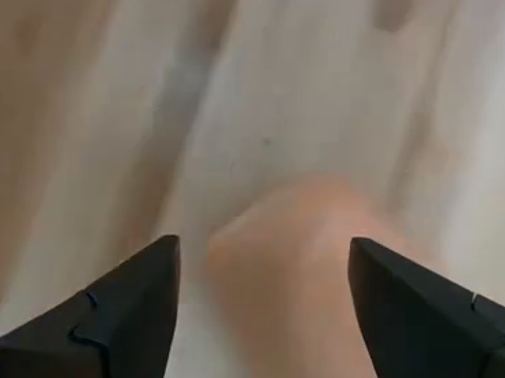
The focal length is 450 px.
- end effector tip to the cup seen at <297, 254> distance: 8 cm
